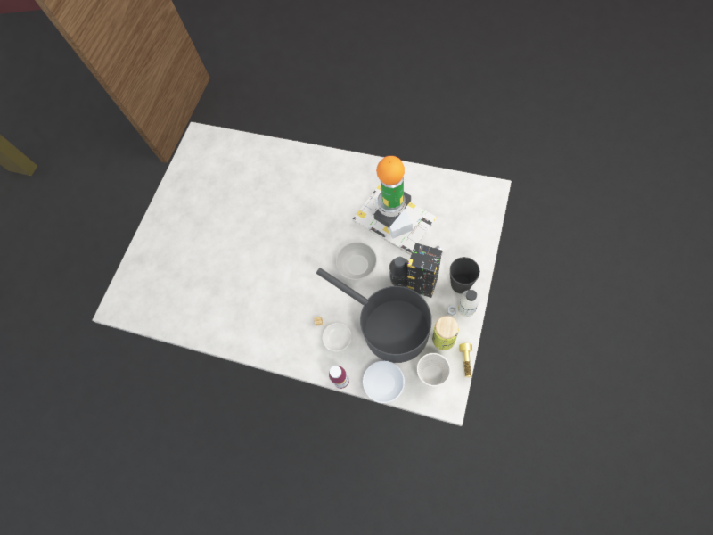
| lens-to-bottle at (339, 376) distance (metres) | 1.3 |
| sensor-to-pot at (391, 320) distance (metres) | 1.5 |
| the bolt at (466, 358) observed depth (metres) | 1.4 |
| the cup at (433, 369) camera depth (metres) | 1.4 |
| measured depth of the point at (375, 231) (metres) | 1.6 |
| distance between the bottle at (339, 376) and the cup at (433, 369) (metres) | 0.3 |
